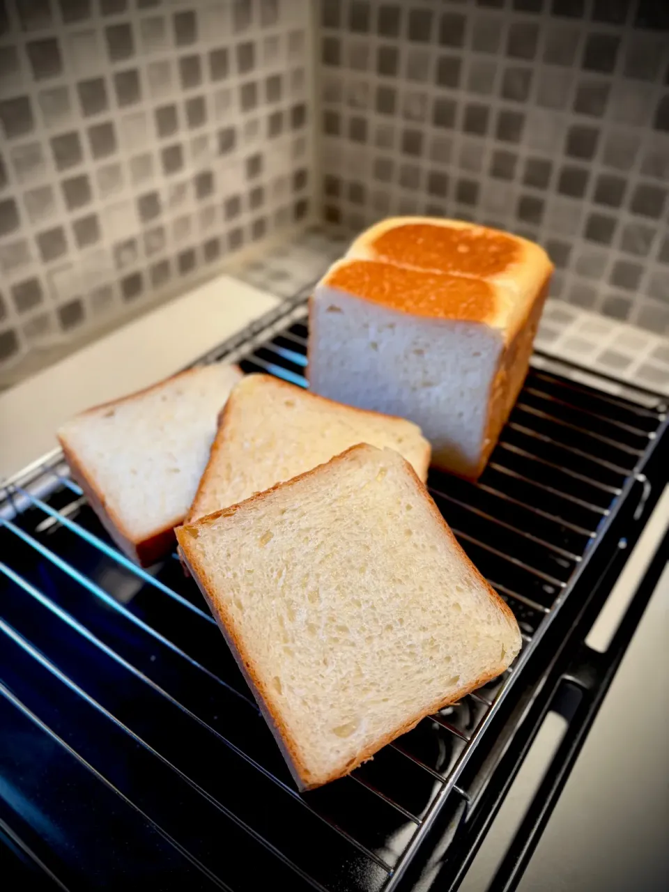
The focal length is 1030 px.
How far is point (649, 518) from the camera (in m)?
0.487
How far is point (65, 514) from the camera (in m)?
0.481
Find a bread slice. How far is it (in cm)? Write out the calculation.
Location: (347, 608)
Opposite edges: (264, 493), (424, 714)
Size in the image = sqrt((424 - 264)^2 + (714 - 493)^2) = 273 px
True size ≈ 10.5 cm
Depth = focal length * true size / size in the image = 1030 * 10.5 / 273 = 39.6 cm
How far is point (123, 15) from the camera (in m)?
0.523
